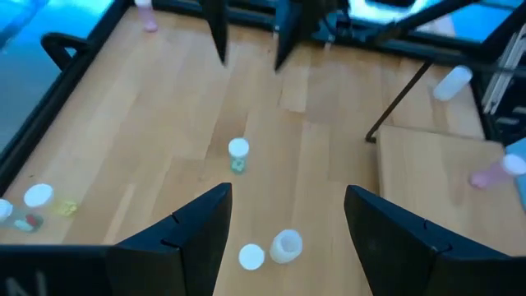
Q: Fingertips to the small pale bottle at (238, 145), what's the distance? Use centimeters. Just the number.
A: 24
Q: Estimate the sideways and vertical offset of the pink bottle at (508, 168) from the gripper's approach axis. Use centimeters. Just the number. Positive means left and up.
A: [-29, -7]
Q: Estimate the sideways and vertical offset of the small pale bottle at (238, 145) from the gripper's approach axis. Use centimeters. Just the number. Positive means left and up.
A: [5, -6]
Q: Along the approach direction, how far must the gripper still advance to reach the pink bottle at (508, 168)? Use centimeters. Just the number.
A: 20
